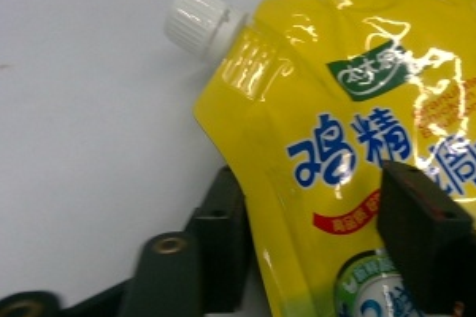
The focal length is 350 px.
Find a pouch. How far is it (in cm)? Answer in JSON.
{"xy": [424, 138], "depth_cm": 11.9}
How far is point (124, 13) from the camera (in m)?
0.15
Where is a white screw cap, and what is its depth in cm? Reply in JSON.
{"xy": [197, 19], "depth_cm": 11.1}
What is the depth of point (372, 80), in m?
0.13
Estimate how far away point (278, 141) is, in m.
0.11
